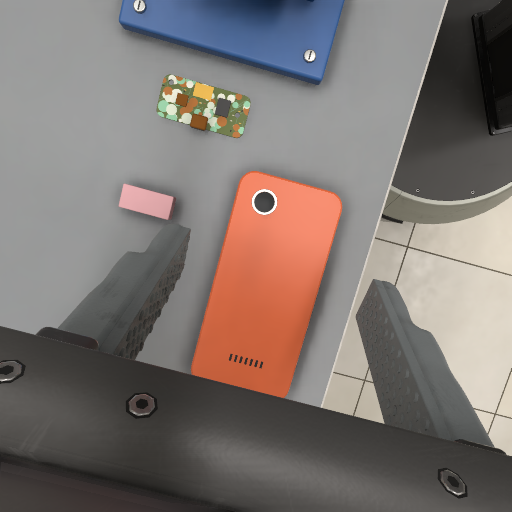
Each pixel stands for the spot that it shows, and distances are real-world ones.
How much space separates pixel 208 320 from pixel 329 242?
8.0cm

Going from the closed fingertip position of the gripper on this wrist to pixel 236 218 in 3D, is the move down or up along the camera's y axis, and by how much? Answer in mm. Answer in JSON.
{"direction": "up", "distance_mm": 28}

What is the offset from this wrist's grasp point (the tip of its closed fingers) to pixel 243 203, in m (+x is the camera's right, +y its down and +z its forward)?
(-0.015, -0.036, 0.047)

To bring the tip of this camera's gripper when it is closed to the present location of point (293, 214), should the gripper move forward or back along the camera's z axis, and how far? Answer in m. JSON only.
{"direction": "forward", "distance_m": 0.048}

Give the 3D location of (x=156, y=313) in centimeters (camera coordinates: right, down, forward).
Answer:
(-3.2, 1.8, 11.8)

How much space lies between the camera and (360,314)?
0.500 ft

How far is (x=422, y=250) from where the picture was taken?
3.351ft

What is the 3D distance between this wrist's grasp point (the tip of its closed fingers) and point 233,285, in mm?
57

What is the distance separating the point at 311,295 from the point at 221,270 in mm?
52

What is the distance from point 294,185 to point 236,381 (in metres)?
0.115

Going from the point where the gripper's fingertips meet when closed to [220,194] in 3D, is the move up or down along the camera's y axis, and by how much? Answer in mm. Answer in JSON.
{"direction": "up", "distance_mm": 42}

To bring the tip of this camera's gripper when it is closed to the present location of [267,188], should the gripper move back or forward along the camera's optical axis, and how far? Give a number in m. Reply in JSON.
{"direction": "forward", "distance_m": 0.046}

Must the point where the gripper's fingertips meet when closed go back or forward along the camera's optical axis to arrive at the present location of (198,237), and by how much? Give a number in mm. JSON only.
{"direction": "forward", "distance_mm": 59}

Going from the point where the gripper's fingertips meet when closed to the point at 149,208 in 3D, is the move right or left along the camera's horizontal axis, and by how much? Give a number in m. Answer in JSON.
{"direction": "left", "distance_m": 0.066}

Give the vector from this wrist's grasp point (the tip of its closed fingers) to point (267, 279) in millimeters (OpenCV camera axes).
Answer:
(-2, 6, 52)

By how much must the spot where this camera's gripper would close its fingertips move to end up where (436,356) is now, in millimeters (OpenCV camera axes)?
(46, 23, -41)

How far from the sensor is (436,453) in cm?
6.3

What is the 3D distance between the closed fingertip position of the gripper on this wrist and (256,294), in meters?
0.056

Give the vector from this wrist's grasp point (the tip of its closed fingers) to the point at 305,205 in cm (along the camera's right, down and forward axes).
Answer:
(1.8, -3.5, 4.8)

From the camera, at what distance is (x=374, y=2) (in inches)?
7.77
